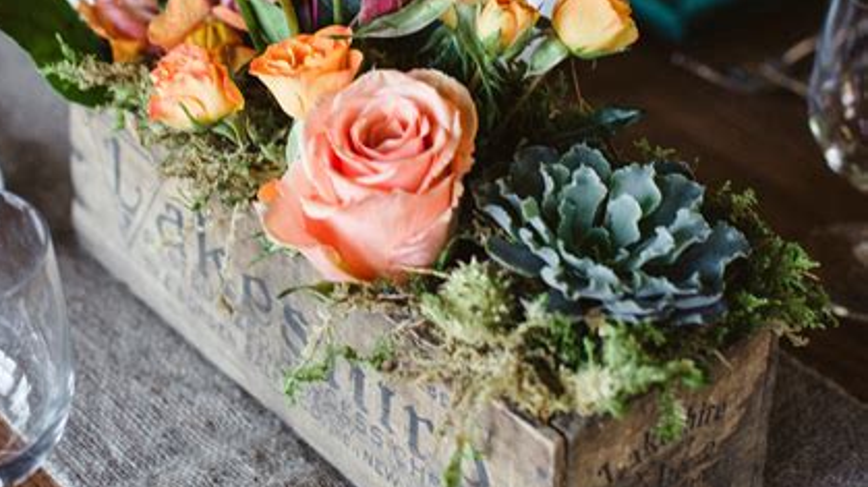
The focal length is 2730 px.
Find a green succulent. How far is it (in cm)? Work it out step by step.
Pixel: (610, 237)
Edges: (477, 195), (724, 272)
Apparent size = √((724 − 477)² + (272 − 195)²) = 259 px
Actual size ≈ 10.8 cm
Depth = focal length × actual size ÷ apparent size = 2730 × 10.8 ÷ 259 = 113.8 cm
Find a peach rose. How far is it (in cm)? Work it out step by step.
Pixel: (375, 177)
Edges: (309, 260), (454, 79)
Apparent size = √((454 − 309)² + (260 − 79)²) = 232 px
Actual size ≈ 9.5 cm
Depth = focal length × actual size ÷ apparent size = 2730 × 9.5 ÷ 232 = 111.8 cm
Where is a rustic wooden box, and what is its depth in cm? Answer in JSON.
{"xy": [390, 440], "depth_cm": 121.1}
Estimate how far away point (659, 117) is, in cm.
154.5
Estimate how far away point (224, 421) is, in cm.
130.5
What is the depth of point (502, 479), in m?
1.143
